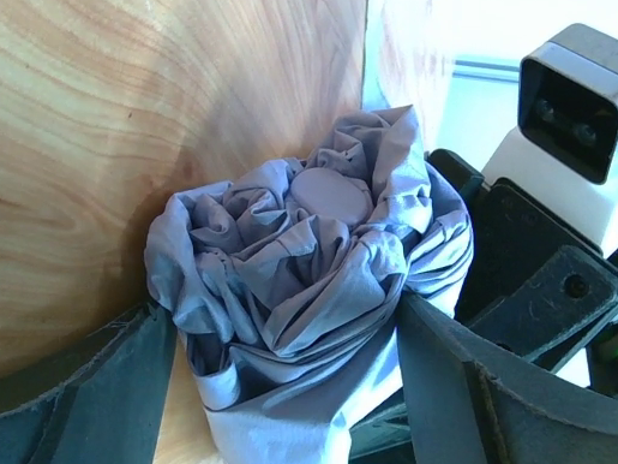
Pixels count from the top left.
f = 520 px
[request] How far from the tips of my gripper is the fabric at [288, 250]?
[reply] I estimate 0.030 m.
